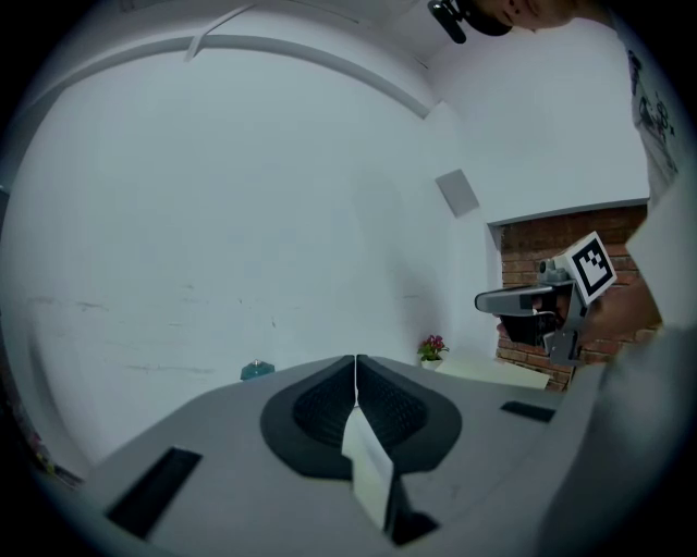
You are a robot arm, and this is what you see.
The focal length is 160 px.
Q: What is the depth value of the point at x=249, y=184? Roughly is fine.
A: 35 cm.
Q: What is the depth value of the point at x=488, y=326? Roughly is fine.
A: 66 cm.
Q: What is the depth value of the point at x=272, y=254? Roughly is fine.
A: 38 cm.
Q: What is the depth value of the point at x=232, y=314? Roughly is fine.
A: 33 cm.
